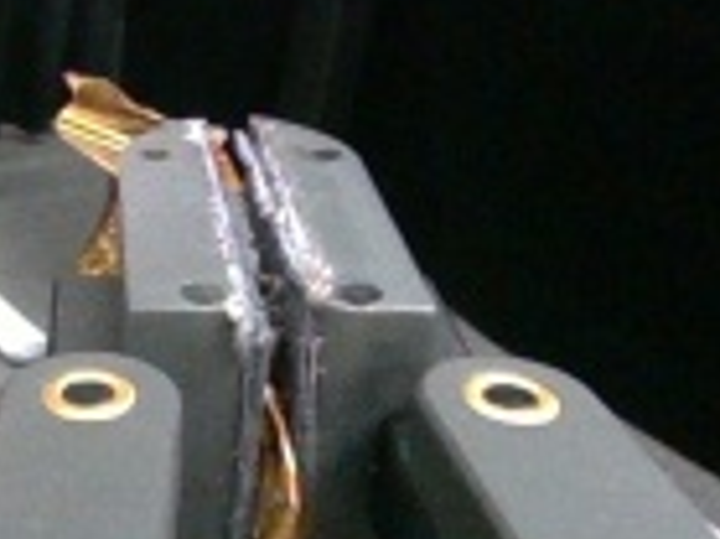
the spot at pixel (530, 163) z distance from camera (meters): 1.52
Euclidean the spot at pixel (230, 95)–the spot at pixel (530, 163) (meters): 0.41
d(the spot at pixel (717, 406), the spot at pixel (655, 251)) (meters): 0.19
the spot at pixel (712, 240) or the spot at pixel (370, 318) in front: spot at pixel (370, 318)
line length the spot at pixel (712, 240) to the spot at pixel (587, 194) (meters): 0.16
